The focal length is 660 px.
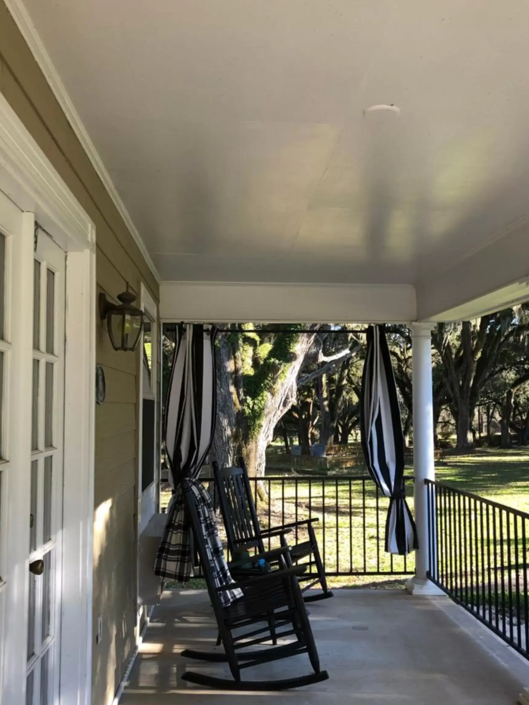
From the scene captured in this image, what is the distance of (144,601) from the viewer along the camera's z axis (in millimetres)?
3785

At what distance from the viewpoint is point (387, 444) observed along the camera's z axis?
16.7 feet

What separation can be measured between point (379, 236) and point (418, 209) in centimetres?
52

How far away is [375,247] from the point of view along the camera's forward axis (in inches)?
149

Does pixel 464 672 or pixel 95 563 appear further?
pixel 464 672

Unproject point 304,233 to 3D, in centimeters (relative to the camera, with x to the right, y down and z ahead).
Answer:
(21, -62, 346)

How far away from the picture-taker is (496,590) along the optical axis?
3.57 meters

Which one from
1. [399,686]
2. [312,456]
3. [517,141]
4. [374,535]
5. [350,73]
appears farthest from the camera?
[312,456]

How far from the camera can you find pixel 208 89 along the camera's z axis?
1.89 m

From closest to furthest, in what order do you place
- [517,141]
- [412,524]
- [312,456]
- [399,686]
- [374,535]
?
[517,141] → [399,686] → [412,524] → [374,535] → [312,456]

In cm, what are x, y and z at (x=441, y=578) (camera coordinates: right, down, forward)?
(128, 163, 475)

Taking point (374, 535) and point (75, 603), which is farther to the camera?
point (374, 535)

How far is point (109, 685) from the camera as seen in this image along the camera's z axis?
2915 millimetres

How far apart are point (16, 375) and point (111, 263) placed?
1.20m

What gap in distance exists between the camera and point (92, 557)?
8.09 ft

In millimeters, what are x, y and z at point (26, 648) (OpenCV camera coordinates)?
(-666, 832, 1896)

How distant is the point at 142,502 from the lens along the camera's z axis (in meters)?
4.17

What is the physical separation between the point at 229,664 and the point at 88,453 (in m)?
1.58

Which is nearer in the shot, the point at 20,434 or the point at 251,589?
the point at 20,434

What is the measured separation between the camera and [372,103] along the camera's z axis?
1.95 m

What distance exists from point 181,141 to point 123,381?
1.35 m

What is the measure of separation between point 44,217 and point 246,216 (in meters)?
1.36

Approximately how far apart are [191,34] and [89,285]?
1061 mm
